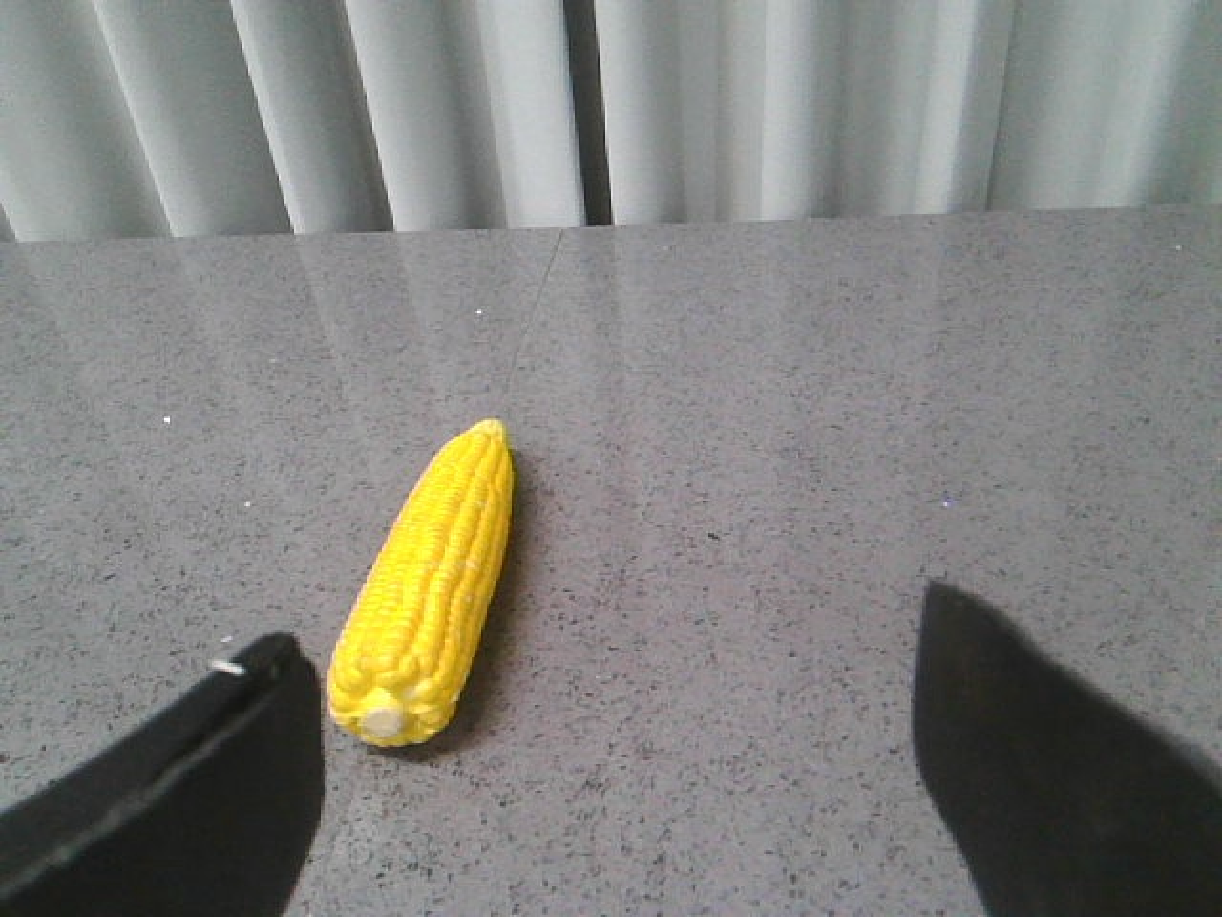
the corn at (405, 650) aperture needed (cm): 4.5
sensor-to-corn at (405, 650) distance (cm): 31.9
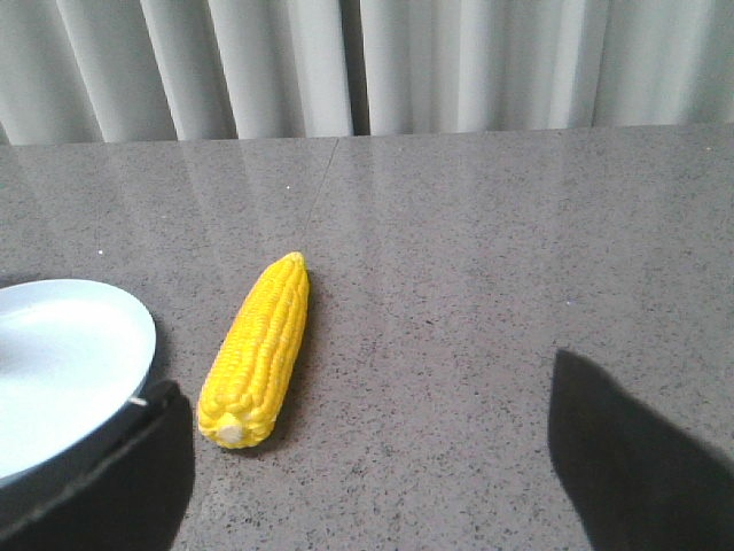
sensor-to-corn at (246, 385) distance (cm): 32.3
